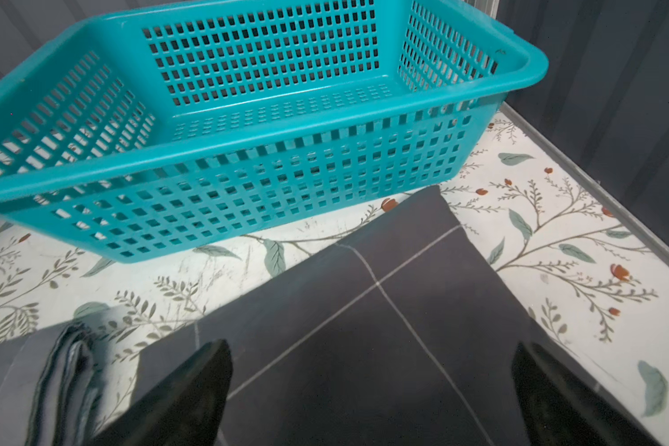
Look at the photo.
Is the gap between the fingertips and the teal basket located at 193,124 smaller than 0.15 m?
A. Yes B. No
B.
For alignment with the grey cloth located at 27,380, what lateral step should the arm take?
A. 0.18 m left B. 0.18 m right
A.
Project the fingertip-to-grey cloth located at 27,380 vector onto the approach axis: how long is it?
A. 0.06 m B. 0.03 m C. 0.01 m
B.
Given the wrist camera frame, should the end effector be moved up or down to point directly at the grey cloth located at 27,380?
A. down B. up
A.
